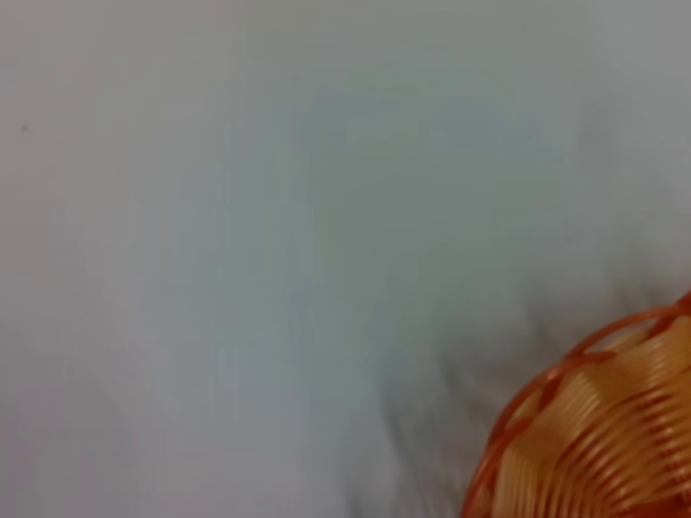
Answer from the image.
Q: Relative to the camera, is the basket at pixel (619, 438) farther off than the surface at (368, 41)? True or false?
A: False
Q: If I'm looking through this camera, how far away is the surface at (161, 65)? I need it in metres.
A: 0.226 metres
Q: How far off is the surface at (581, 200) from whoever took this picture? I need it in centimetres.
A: 21.0 centimetres
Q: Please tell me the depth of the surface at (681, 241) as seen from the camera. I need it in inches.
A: 8.1 inches
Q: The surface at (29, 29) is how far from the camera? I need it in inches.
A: 9.1 inches
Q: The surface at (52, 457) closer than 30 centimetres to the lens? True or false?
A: True
